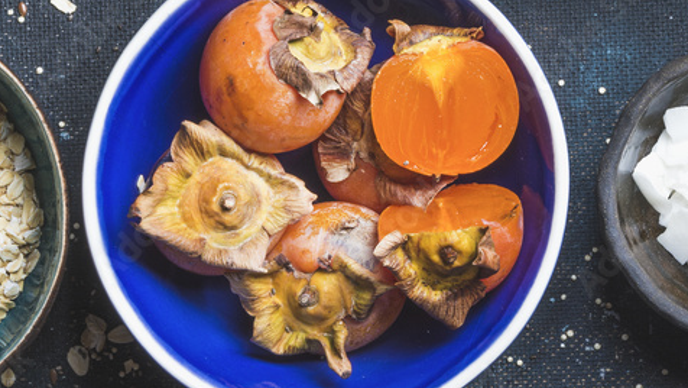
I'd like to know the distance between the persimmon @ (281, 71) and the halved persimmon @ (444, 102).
Approximately 0.055 metres
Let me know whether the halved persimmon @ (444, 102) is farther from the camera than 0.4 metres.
Yes
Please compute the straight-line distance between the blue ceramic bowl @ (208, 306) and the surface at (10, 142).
Approximately 0.092 metres
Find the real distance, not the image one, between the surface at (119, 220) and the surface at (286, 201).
Approximately 0.058 metres
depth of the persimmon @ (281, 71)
Approximately 0.514 metres
